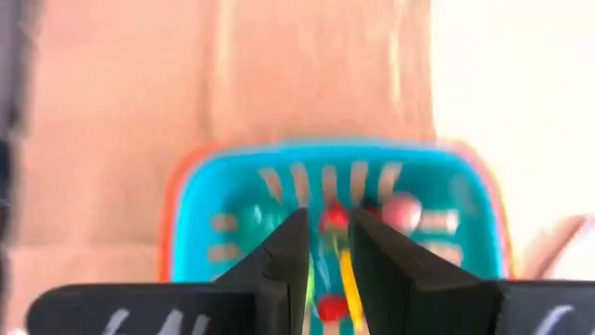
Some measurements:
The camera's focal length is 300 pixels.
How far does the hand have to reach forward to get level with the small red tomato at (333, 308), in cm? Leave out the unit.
10.6
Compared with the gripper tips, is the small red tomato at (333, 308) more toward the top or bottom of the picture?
bottom
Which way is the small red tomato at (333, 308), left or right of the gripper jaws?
right
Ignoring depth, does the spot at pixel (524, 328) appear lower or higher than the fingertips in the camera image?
lower
